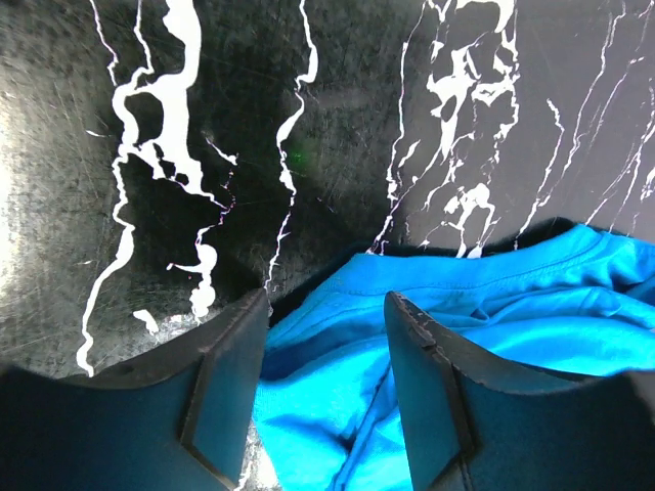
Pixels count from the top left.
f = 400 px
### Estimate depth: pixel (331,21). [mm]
120mm.

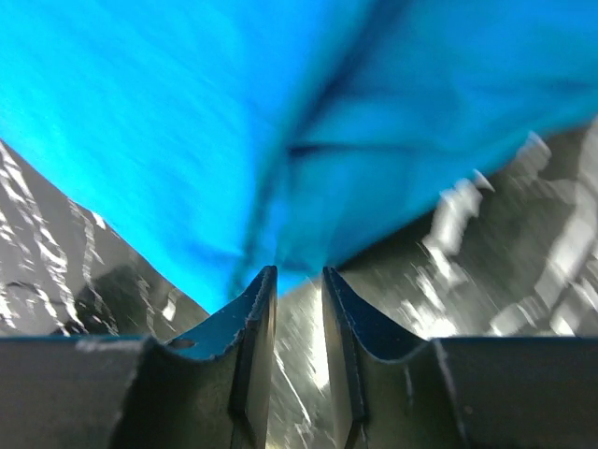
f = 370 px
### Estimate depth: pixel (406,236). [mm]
134mm.

